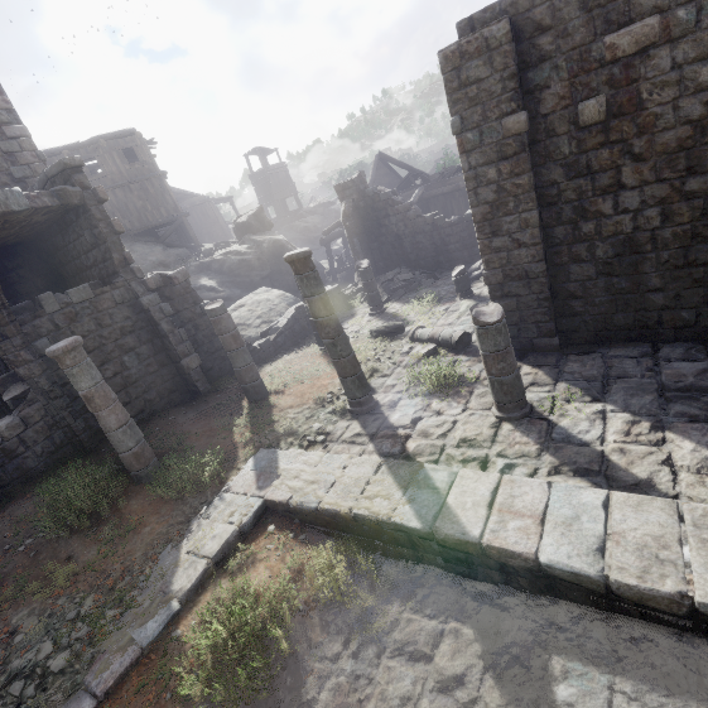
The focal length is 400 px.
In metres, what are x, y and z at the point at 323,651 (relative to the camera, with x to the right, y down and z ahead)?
(-0.37, 3.74, 5.15)

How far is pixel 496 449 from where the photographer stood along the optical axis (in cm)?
690

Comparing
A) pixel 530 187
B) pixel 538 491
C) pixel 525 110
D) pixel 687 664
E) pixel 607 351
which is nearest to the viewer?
pixel 687 664

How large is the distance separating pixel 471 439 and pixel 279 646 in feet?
14.2

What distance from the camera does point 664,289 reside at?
7.77 metres

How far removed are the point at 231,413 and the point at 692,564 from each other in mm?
9720

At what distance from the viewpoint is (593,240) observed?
7954 mm

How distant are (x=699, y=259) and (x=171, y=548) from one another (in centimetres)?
1084

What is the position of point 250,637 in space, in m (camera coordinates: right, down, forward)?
(-1.32, 3.65, 5.29)

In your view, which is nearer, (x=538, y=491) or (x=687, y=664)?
(x=687, y=664)

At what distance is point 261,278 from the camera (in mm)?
24343

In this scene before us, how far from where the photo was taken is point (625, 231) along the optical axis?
25.0 ft

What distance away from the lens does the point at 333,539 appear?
6.59 m

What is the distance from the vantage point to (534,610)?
4689 millimetres

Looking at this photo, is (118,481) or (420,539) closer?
(420,539)

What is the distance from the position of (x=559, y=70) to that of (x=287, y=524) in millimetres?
9314

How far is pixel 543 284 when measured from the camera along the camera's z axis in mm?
8585

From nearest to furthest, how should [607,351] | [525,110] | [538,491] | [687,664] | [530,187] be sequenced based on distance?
[687,664] < [538,491] < [525,110] < [530,187] < [607,351]

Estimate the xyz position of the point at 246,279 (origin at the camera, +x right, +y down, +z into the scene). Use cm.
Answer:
(-638, -446, 2418)

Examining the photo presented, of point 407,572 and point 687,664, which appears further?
point 407,572

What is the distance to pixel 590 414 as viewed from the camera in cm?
695

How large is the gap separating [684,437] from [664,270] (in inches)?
138

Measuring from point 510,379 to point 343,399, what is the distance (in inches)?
177
